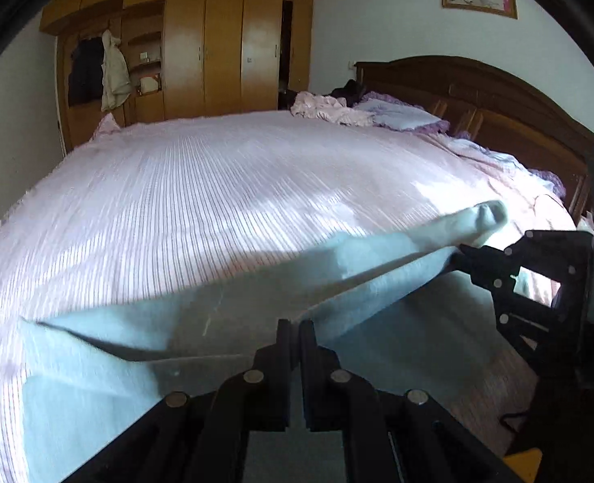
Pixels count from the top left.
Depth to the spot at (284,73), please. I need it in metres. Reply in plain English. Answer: 2.148 metres.
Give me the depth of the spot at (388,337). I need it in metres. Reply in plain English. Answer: About 0.185 metres from the camera.
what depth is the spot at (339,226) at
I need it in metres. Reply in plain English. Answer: 0.321 metres.
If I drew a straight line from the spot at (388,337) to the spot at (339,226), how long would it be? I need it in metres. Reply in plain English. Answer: They're about 0.169 metres apart.
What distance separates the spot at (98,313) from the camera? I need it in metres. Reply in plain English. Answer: 0.172 metres.
